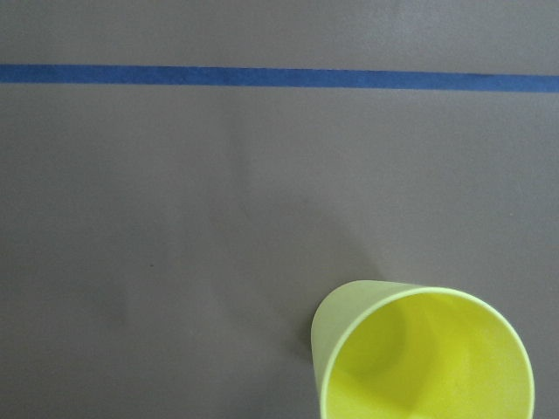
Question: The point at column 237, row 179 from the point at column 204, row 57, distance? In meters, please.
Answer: 0.065 metres

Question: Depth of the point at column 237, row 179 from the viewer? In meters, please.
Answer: 0.211 metres

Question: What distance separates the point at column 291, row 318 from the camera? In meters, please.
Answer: 0.212 metres

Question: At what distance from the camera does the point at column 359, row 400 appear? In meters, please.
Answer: 0.199 metres

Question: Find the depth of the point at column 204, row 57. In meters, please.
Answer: 0.210 metres

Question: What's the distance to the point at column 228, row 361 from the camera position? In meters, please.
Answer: 0.209 metres

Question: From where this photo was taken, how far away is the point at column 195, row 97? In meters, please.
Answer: 0.209 metres

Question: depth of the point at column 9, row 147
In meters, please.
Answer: 0.203 metres

